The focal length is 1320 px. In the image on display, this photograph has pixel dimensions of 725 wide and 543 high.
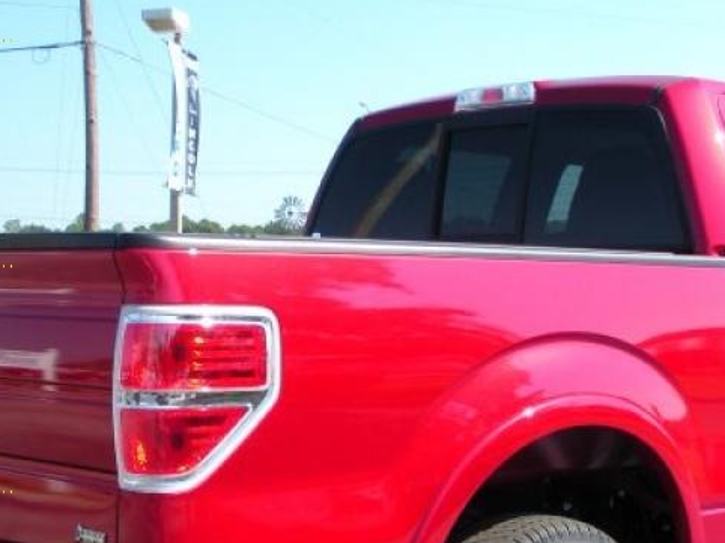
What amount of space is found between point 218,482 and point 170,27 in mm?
11766

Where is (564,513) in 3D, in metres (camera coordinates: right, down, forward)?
(0.61, 0.73, 3.91)

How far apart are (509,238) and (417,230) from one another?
0.46 metres

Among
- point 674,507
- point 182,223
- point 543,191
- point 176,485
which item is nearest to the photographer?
point 176,485

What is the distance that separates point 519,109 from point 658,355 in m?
1.34

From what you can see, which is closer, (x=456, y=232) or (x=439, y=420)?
(x=439, y=420)

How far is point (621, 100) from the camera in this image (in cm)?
427

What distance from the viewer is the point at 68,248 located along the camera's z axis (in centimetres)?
288

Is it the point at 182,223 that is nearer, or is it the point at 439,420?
the point at 439,420

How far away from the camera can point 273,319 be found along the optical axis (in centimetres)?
280

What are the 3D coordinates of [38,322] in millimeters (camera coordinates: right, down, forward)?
(-710, 114, 2970)

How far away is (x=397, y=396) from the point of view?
9.83 feet

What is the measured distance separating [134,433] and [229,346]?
257 millimetres

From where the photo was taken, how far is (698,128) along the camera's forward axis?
406cm

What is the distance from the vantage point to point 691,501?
3660 millimetres

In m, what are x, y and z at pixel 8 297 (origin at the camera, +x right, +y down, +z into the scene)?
(-0.80, 0.06, 3.07)

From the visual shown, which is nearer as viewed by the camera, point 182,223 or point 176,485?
point 176,485

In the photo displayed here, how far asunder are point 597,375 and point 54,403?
138 centimetres

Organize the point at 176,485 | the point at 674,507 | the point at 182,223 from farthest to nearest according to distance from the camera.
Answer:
the point at 182,223, the point at 674,507, the point at 176,485

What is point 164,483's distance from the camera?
8.80 ft

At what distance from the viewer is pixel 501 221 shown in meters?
4.65

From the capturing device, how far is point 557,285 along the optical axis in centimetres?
338

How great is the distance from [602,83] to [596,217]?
1.48 ft
